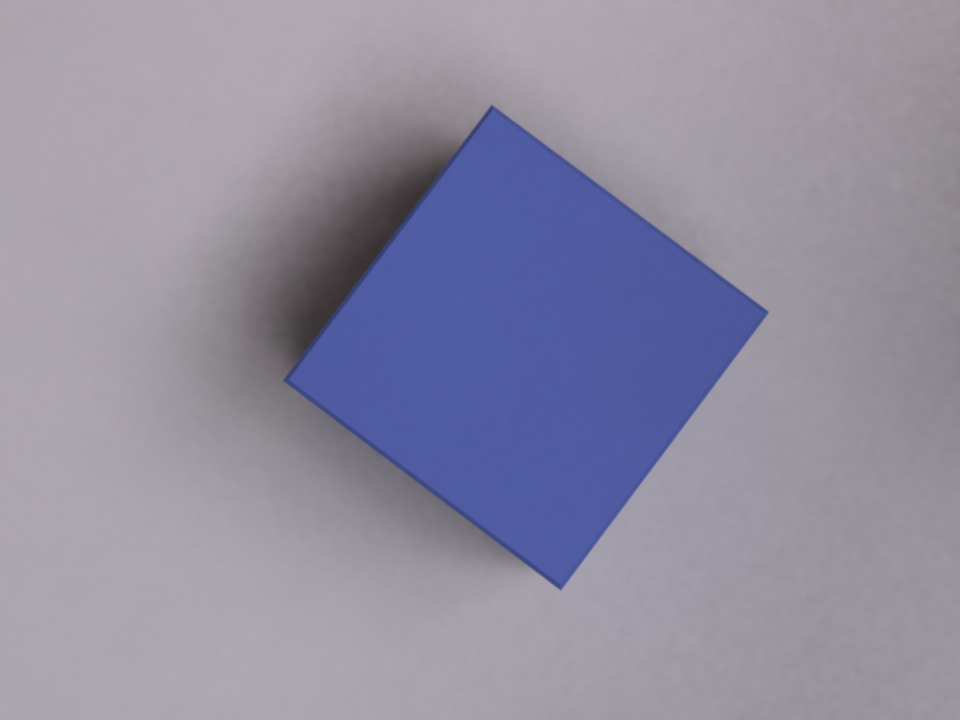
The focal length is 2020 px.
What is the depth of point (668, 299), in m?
0.330
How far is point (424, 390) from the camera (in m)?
0.330
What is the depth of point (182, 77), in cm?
39.0
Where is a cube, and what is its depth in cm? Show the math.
Location: (526, 347)
Edges: (387, 243), (664, 451)
Span in the image = sqrt((664 - 387)**2 + (451 - 243)**2) = 346 px
True span ~ 5.7 cm
Distance from the camera = focal length * true span / span in the image = 2020 * 5.7 / 346 = 33.3 cm
